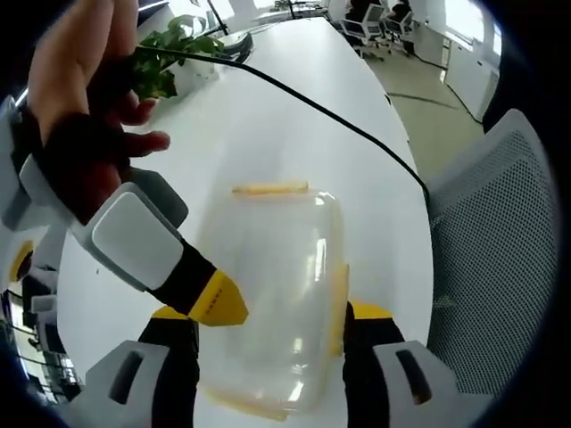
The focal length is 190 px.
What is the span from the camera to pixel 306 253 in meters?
0.197

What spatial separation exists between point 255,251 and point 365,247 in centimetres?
12.1

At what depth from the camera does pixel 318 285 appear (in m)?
0.180

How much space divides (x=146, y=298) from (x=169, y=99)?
70.6 cm

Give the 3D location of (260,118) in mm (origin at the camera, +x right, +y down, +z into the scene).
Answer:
(-35, -178, 312)

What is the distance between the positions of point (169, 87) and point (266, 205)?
1.698ft

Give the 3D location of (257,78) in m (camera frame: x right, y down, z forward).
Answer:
(-0.059, -0.358, 0.398)

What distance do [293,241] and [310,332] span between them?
10.0 centimetres

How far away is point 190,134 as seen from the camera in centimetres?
35.6

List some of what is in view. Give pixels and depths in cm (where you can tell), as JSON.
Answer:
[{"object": "black cable", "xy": [339, 119]}, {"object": "grey mesh chair", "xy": [491, 259]}, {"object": "clear plastic container", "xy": [277, 285]}, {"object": "white table", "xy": [268, 117], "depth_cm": 30.8}, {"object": "potted plant", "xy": [180, 46]}]

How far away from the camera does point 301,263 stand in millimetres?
194

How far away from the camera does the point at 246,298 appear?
192mm

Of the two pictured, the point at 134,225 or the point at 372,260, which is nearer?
the point at 134,225

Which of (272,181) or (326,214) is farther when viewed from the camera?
(272,181)

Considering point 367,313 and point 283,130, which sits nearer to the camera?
point 367,313

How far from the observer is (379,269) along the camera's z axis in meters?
0.171

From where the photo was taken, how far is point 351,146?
0.240 meters

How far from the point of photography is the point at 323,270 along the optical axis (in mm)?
185
